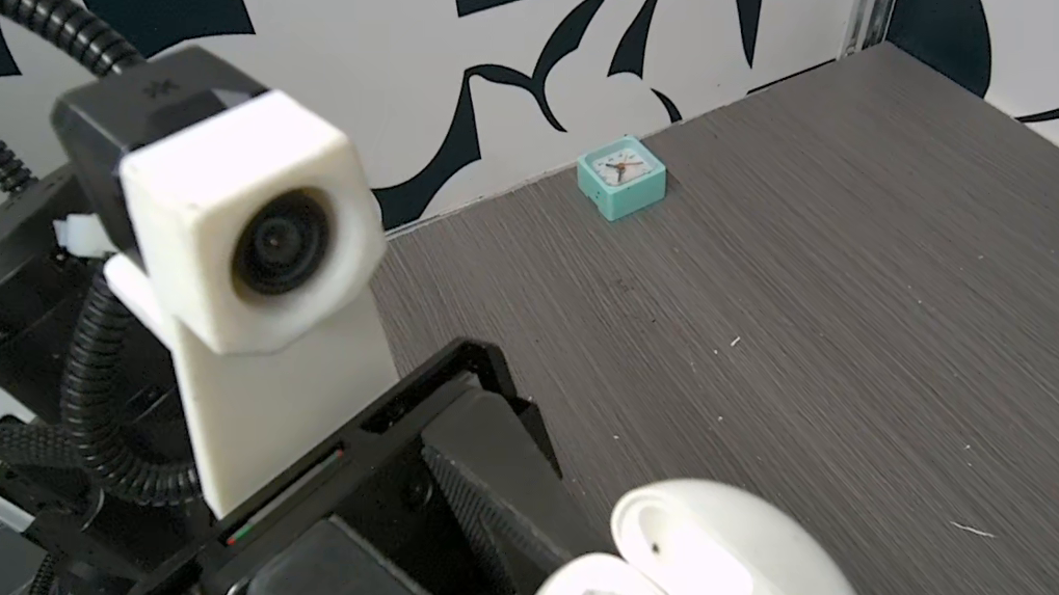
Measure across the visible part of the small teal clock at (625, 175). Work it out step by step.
Real span ≈ 7.0 cm
Edges: (585, 194), (659, 161)
Apparent span = sqrt((659 - 585)^2 + (194 - 161)^2) = 81 px
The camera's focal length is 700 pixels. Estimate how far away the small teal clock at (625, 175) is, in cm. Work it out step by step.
Distance = focal length * real span / apparent span = 700 * 7.0 / 81 = 60.5 cm
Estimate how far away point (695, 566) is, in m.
0.103
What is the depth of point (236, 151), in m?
0.106
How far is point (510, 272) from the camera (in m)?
0.585
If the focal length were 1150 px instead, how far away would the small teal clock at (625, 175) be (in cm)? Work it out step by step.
Distance = focal length * real span / apparent span = 1150 * 7.0 / 81 = 99.4 cm
